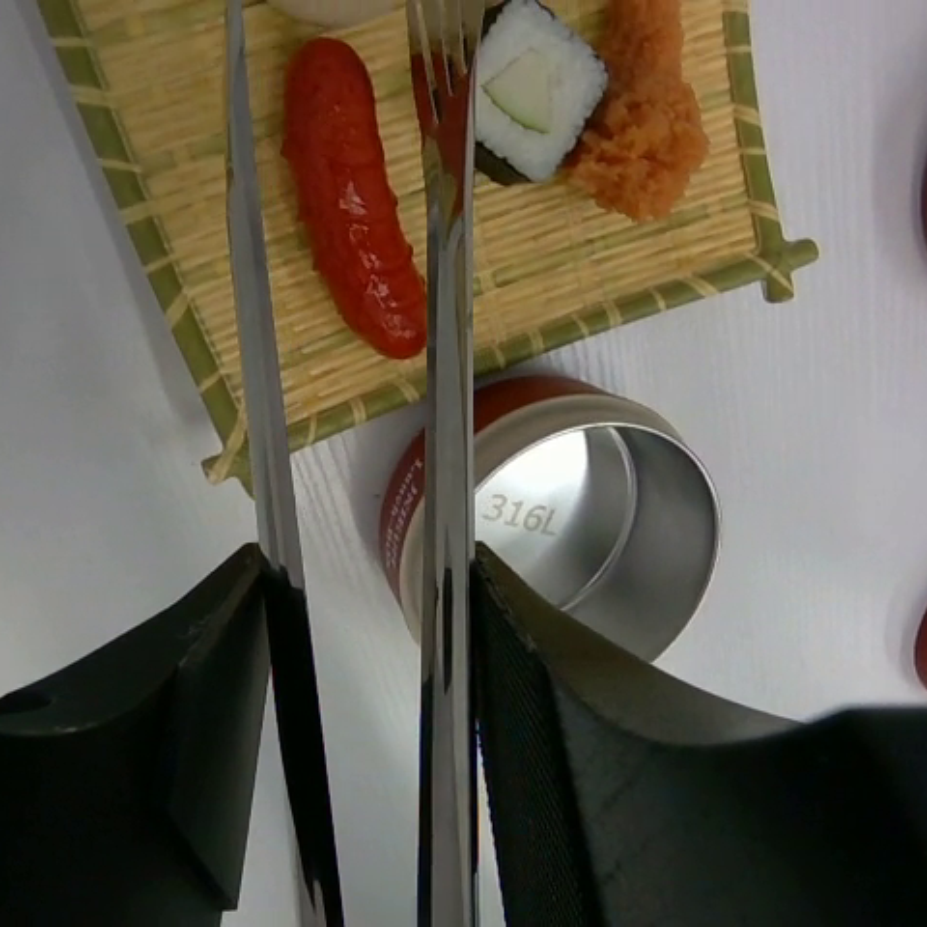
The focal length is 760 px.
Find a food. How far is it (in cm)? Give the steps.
Pixel: (352, 194)
Opposite edges: (307, 42), (388, 358)
Size in the image = √((388 - 307)² + (358 - 42)²) = 326 px
True size ≈ 9.2 cm
Depth = focal length · true size / size in the image = 760 · 9.2 / 326 = 21.4 cm
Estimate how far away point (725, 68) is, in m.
0.249
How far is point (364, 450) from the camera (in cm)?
27.6
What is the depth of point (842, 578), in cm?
36.4
